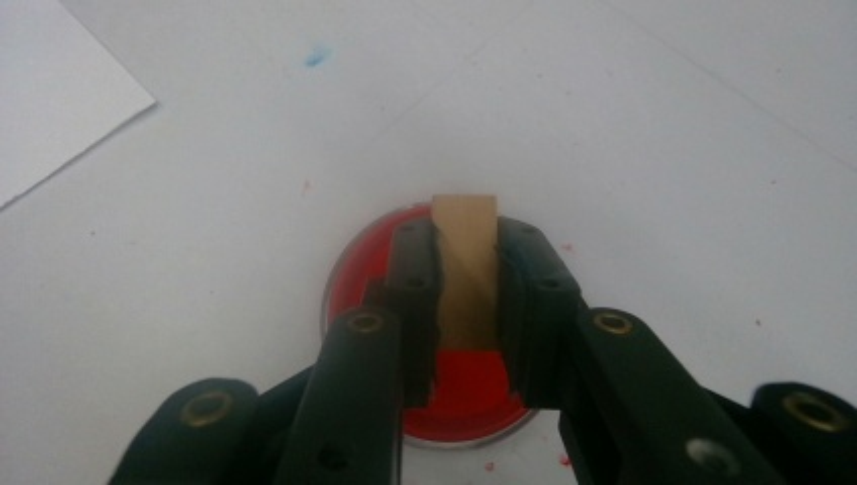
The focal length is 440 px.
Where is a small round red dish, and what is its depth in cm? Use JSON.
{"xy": [473, 411], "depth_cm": 13.1}
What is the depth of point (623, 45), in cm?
19.7
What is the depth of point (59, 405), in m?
0.138
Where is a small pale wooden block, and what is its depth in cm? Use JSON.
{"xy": [461, 213], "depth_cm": 10.4}
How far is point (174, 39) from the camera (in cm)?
18.5
